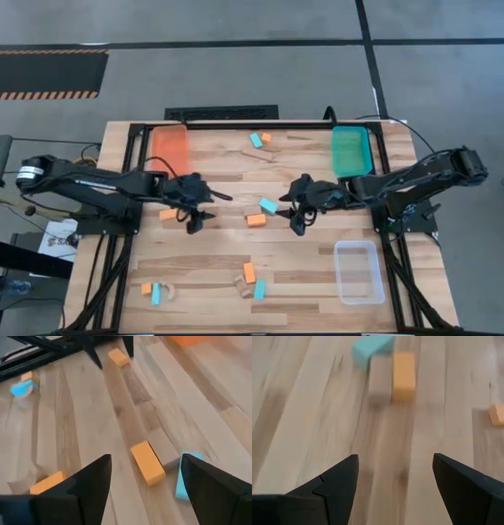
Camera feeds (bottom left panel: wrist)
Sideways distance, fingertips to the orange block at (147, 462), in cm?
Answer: Right 1.4 centimeters
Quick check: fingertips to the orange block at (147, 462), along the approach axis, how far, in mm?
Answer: Approx. 126 millimeters
